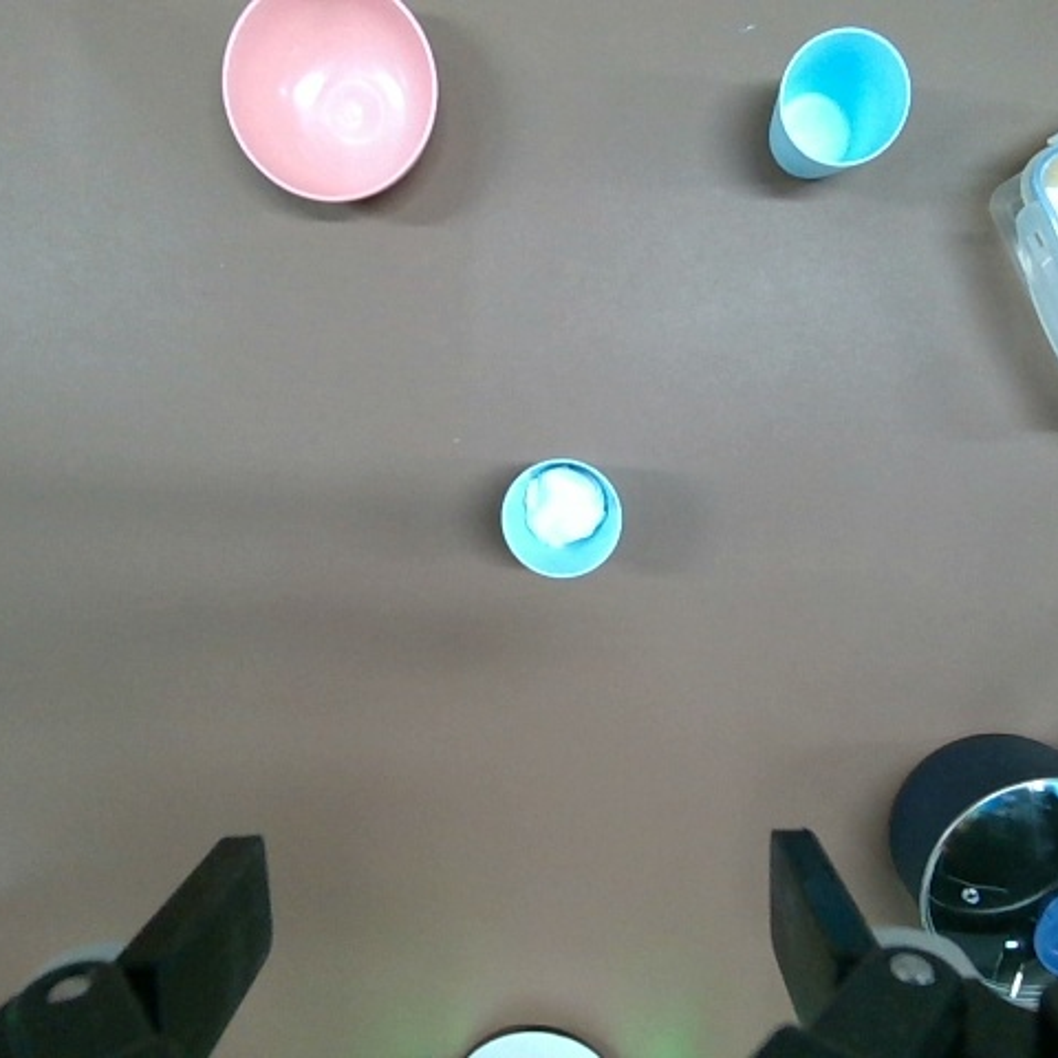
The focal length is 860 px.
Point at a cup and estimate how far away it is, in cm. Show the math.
Pixel: (845, 89)
Edges: (776, 102), (909, 102)
Size in the image = 909 - 776 = 133 px
Physical size ~ 8.2 cm
Distance = focal length * physical size / size in the image = 860 * 8.2 / 133 = 53.0 cm
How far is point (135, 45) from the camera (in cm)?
57.1
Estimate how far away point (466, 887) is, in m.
0.685
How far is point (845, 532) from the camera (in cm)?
62.1
